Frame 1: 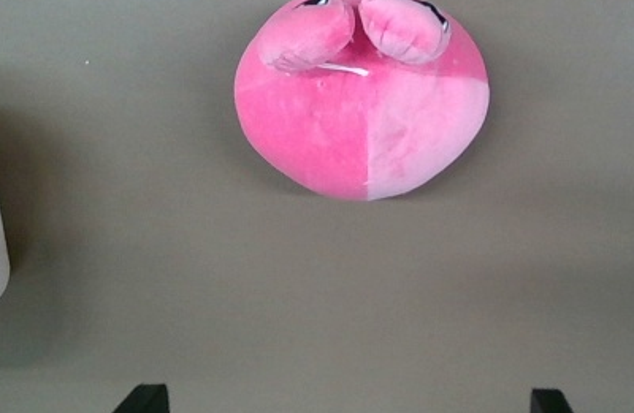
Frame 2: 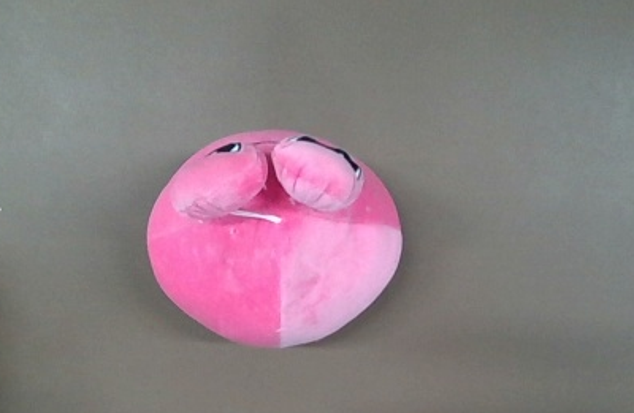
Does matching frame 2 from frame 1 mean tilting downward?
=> No.
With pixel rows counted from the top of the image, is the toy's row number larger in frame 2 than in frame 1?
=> Yes.
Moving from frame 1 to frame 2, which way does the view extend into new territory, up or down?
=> Up.
